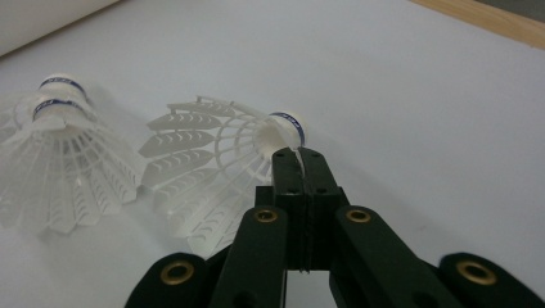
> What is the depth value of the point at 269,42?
About 241 millimetres from the camera.
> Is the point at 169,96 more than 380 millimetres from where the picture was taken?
no
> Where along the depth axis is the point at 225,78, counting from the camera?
215 millimetres or so.
